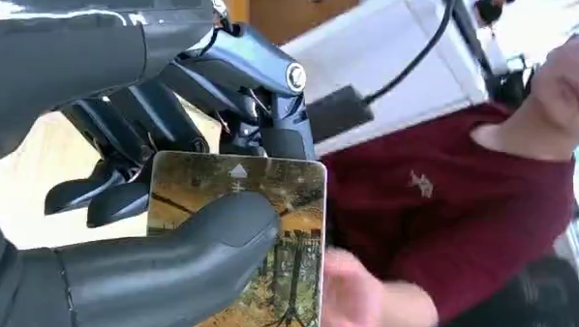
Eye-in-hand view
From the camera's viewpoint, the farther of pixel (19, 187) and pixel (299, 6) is pixel (299, 6).
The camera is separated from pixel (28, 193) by 11.0 inches.
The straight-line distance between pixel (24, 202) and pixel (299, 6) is 17.1 inches.
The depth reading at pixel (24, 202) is 10.8 inches.
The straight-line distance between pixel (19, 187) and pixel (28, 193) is 0.3 inches.
